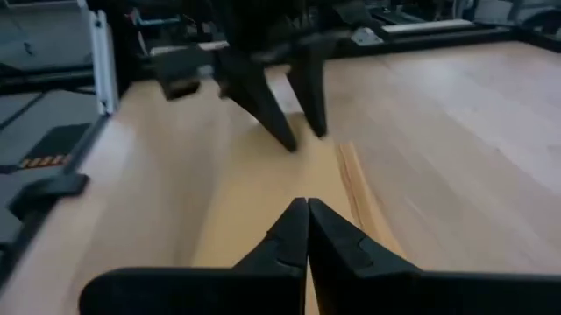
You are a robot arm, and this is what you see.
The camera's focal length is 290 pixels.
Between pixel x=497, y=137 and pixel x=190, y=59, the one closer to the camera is pixel x=190, y=59.
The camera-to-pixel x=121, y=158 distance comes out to 0.296 metres.
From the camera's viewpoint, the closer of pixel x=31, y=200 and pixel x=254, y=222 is pixel x=254, y=222.
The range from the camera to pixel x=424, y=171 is 0.260 metres.
